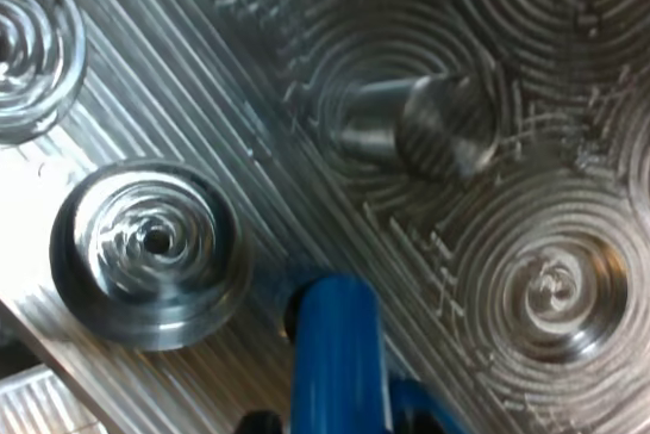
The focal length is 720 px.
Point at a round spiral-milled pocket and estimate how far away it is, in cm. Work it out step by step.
Position in the image: (151, 253)
Edges: (102, 168), (195, 342)
Size in pixels = √((195 - 102)² + (342 - 168)²) = 197 px
Physical size ≈ 4.1 cm
Distance from the camera = focal length × physical size / size in pixels = 720 × 4.1 / 197 = 15.0 cm
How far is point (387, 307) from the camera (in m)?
0.16
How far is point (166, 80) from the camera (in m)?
0.14
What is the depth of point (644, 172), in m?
0.16
